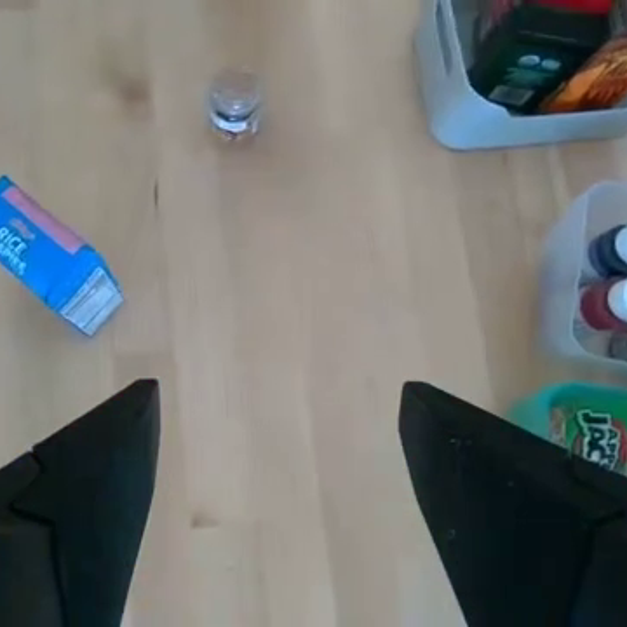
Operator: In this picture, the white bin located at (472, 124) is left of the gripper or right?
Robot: right
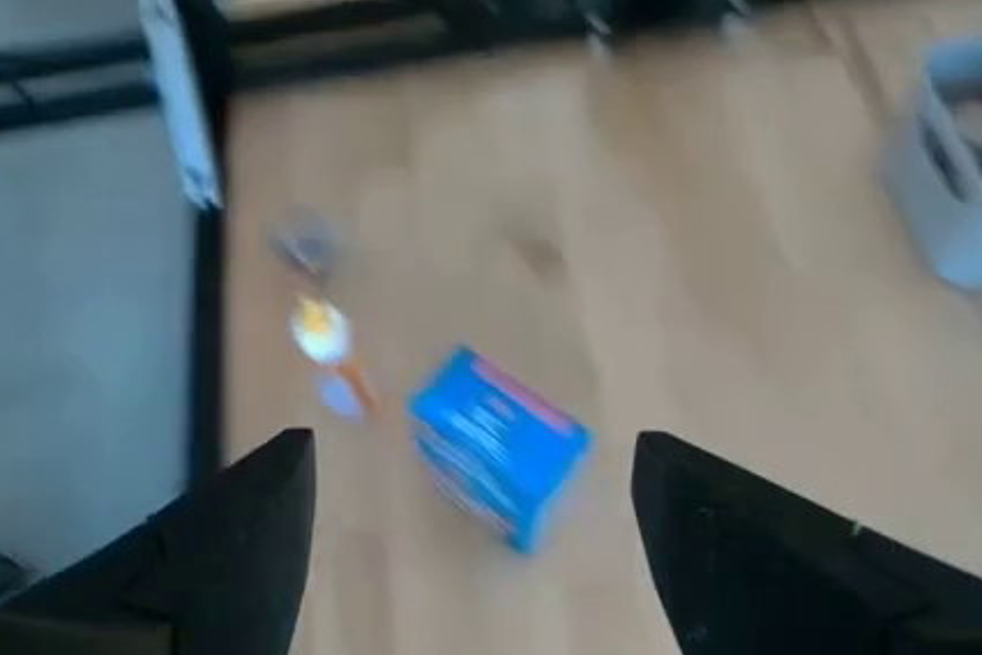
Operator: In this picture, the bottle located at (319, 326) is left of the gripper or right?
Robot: left
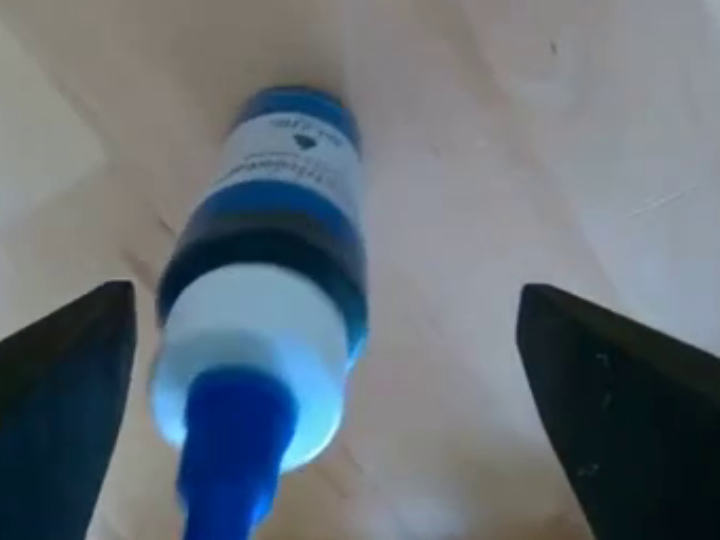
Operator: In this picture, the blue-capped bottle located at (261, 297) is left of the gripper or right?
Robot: left
